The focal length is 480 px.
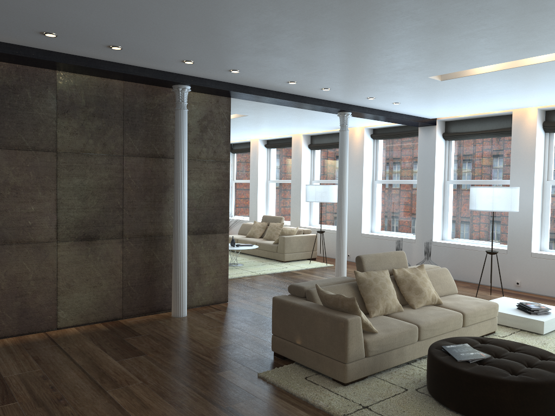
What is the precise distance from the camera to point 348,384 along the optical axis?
4013 mm

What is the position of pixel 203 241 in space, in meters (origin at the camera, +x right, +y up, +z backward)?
(-1.01, -0.46, -6.57)

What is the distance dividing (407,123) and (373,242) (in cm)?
273

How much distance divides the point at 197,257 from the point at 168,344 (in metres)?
1.69

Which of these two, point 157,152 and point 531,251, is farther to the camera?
point 531,251

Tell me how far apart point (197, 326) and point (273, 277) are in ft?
10.9

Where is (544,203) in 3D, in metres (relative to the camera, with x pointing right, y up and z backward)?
(4.43, 0.08, -7.98)

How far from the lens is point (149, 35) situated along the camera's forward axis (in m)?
4.31

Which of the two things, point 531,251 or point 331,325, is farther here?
point 531,251

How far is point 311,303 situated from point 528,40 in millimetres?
3045

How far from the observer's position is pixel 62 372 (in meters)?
4.22

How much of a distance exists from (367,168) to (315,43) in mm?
6483

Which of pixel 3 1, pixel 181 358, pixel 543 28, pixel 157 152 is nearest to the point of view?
pixel 3 1

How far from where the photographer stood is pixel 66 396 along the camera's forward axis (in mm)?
3737

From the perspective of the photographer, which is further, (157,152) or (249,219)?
(249,219)

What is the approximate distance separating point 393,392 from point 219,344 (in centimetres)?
194

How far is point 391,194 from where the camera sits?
34.2 feet

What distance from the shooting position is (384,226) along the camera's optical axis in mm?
10569

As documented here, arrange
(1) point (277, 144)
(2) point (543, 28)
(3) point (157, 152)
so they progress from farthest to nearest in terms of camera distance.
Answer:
(1) point (277, 144) > (3) point (157, 152) > (2) point (543, 28)

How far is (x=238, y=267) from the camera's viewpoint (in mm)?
9691

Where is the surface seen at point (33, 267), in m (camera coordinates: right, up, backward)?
(-2.66, -0.65, -5.25)

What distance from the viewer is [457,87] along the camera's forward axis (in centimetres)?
624

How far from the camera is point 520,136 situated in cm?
795
